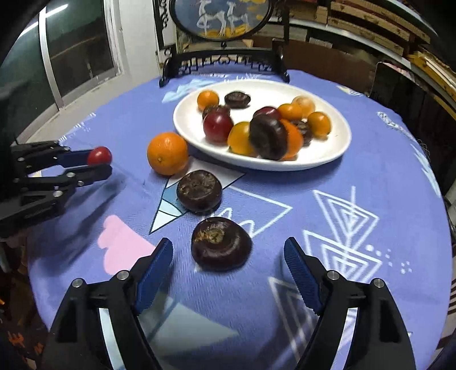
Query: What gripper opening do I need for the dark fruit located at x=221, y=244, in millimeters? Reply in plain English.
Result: The true width of the dark fruit located at x=221, y=244 is 43 millimeters.
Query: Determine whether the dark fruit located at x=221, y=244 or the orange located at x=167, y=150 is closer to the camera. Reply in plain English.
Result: Comparing the dark fruit located at x=221, y=244 and the orange located at x=167, y=150, the smaller distance from the camera belongs to the dark fruit.
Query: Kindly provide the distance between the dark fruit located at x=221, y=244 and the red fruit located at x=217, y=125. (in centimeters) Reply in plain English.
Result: Measured point to point, the dark fruit located at x=221, y=244 and the red fruit located at x=217, y=125 are 13.1 centimeters apart.
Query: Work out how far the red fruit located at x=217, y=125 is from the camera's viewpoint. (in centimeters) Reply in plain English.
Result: The red fruit located at x=217, y=125 sits 18.5 centimeters from the camera.
